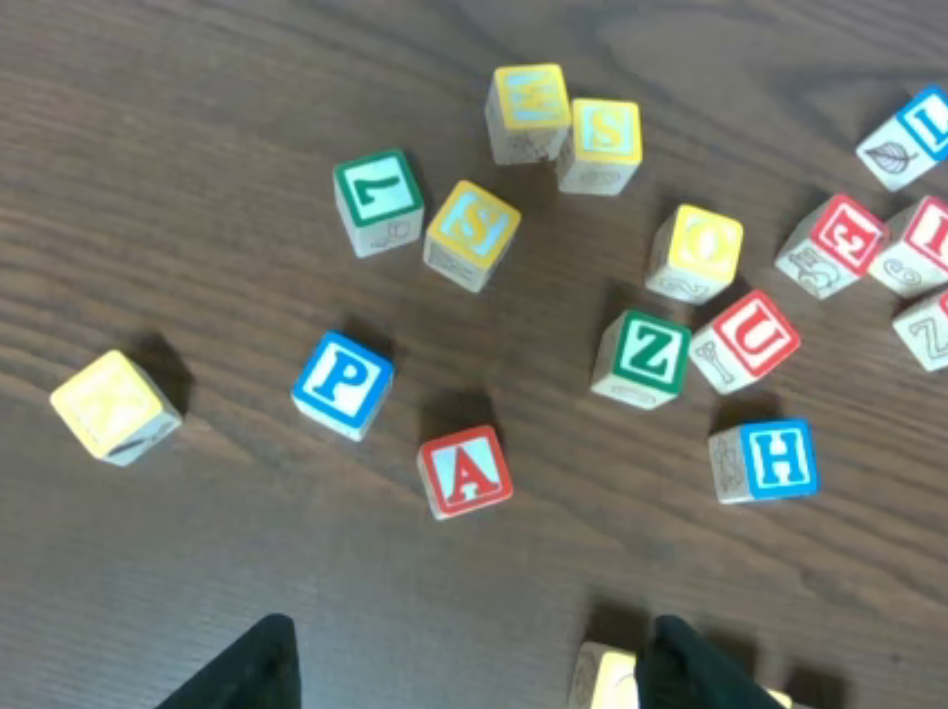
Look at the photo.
[request] If the block at (114,409) is handed over to where the yellow cube at (601,154) sits, which way does it travel in the image, right or left?
[reply] right
[request] If a vertical line is drawn on the image halfway between the yellow cube at (601,154) and the block at (114,409), is the block at (114,409) to its right or left?
[reply] left
